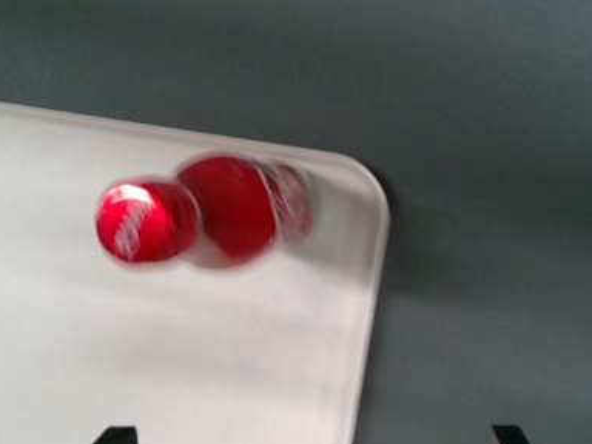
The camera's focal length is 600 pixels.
> the bottle @ (204, 213) further than 4 in from cam
Answer yes or no.
yes
> Can you tell how far the spot at (158, 284) is from the camera? No need to be exact. Reply in plain English.
Roughly 15 in from the viewpoint.
> distance from camera to the spot at (233, 202)? No need to be exact. Reply in plain English.
The camera is 10 in from the spot at (233, 202).
> Compute the depth of the spot at (418, 23) in camera coordinates. No need to be exact. Reply in plain English.
Close to 14 in.
> Could you estimate how far the spot at (71, 292) is from the camera? No need to be exact. Reply in plain English.
It's 16 in away.
